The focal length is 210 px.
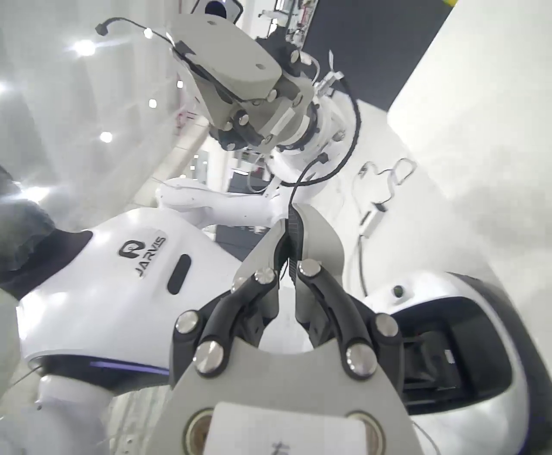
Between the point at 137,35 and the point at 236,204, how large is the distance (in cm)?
561.5

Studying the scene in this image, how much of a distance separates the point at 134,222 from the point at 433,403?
94.1 centimetres

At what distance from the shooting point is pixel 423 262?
1.10 meters

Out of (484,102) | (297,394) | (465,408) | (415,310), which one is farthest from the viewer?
(415,310)

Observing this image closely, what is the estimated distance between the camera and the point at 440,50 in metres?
0.46

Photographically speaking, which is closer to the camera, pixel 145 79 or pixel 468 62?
pixel 468 62

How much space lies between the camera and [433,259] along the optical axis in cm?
105.9

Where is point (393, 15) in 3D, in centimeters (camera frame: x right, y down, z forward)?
(60.5, -112.8, 108.9)

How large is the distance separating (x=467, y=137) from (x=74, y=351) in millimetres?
663

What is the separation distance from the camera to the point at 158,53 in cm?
445.8

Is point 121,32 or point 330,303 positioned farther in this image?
point 121,32

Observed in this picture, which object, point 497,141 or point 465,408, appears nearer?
point 497,141

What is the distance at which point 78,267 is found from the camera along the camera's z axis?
273 millimetres

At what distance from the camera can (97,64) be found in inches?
127.37

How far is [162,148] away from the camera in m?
5.48

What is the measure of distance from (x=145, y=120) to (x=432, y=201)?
588.1cm

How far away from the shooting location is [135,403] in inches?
127.26

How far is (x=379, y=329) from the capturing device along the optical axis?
67 millimetres

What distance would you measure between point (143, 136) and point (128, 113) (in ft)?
2.14

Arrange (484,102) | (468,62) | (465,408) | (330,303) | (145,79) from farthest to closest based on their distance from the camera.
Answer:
(145,79) > (465,408) > (468,62) > (484,102) > (330,303)

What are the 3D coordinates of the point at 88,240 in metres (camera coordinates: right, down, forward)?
(-0.305, 0.034, 0.304)

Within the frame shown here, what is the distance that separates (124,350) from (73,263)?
5.91 inches

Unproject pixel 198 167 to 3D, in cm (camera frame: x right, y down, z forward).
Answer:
(-244.8, -147.7, 591.5)
